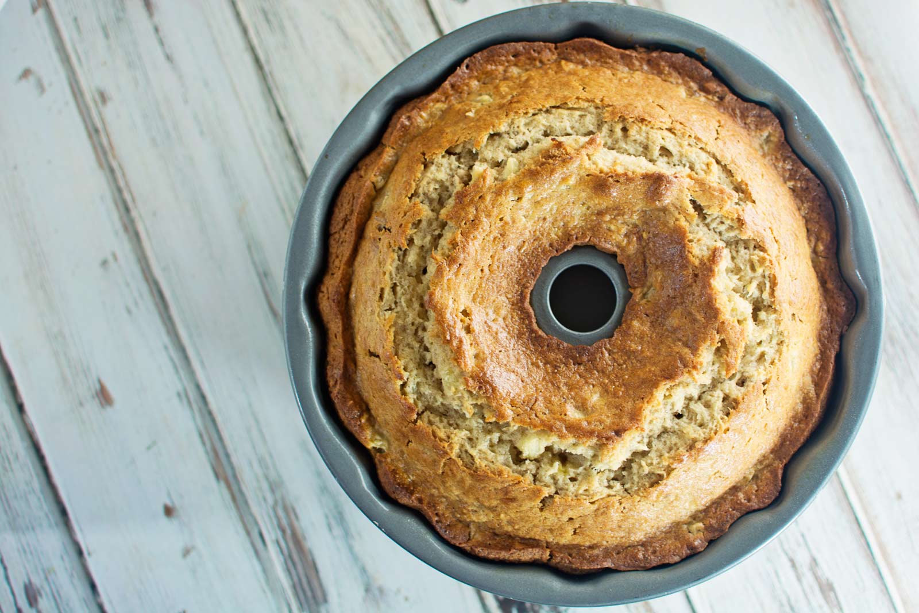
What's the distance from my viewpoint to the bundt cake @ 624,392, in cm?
39.4
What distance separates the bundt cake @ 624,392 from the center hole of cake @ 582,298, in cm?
7.0
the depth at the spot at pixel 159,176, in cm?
53.3
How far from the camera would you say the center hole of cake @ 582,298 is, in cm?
45.1
